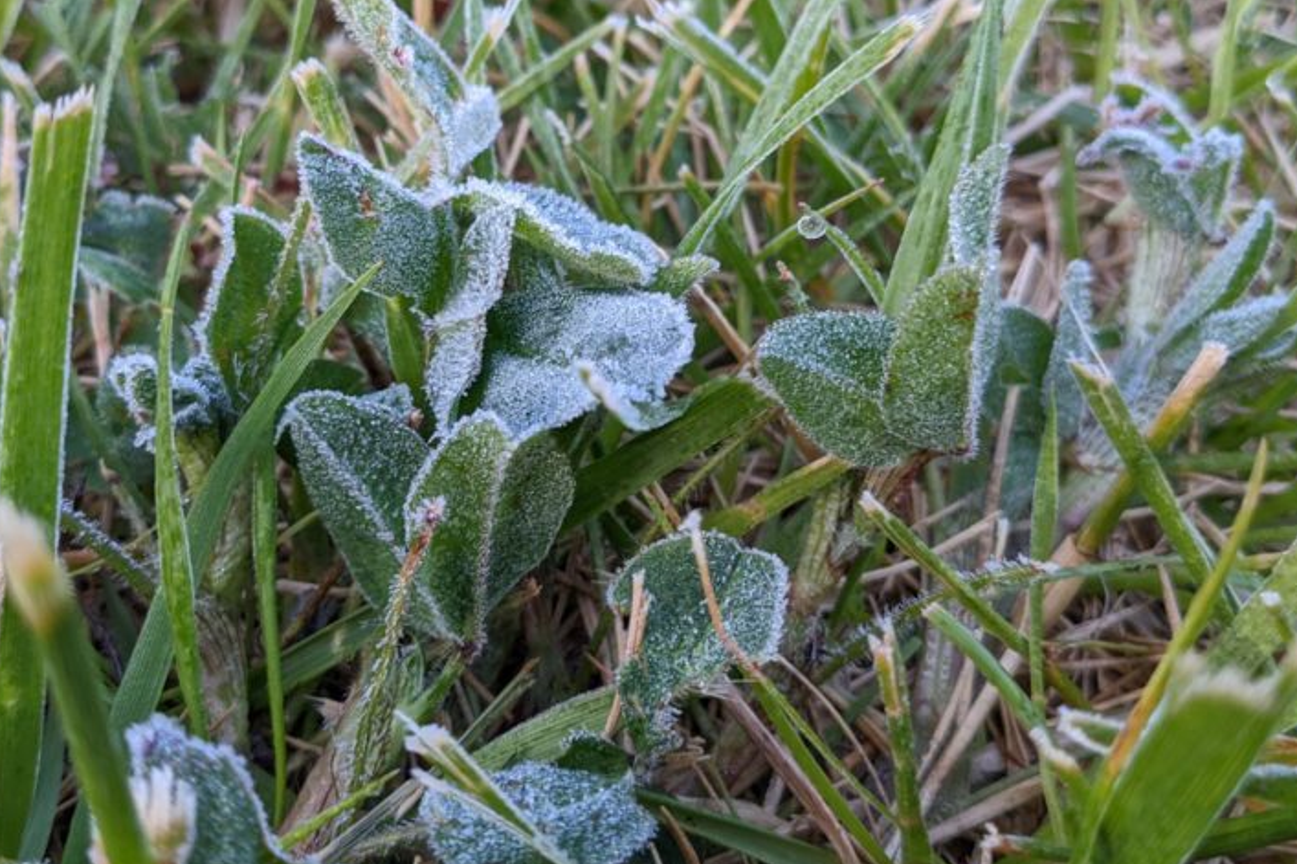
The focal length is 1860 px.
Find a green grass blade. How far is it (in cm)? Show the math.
Location: (33, 430)
Opposite edges: (4, 853), (66, 98)
Span in pixels = √((66 − 4)² + (853 − 98)²) = 758 px
Actual span ≈ 4.5 cm
Depth = focal length × actual span ÷ span in pixels = 1860 × 4.5 ÷ 758 = 11.0 cm
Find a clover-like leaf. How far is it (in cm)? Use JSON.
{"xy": [243, 841], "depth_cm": 10.3}
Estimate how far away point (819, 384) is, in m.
0.12
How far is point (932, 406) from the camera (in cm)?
12.2
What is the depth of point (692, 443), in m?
0.13
